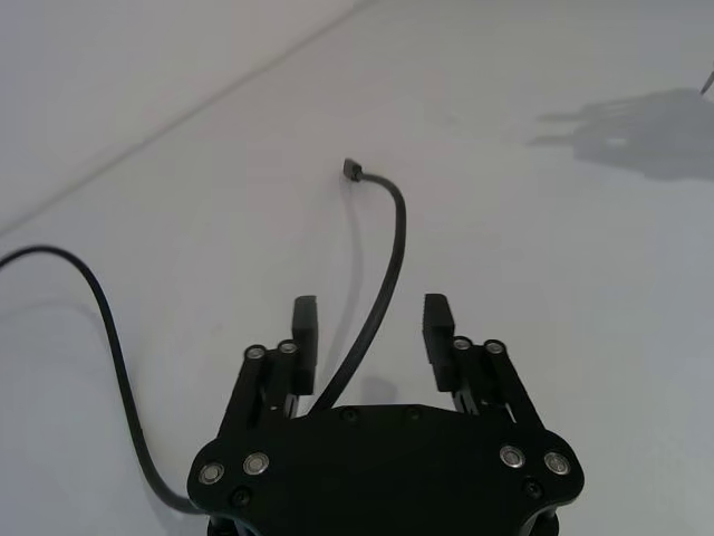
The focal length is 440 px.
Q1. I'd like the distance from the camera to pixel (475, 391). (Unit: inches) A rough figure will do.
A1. 5 in.

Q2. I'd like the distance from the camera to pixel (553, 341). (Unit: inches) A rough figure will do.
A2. 9 in.

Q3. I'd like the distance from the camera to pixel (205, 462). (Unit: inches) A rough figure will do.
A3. 4 in.

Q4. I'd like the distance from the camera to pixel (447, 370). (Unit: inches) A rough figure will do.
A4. 6 in.

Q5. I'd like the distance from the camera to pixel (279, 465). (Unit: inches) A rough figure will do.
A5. 4 in.

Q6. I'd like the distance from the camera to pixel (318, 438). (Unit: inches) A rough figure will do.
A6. 4 in.

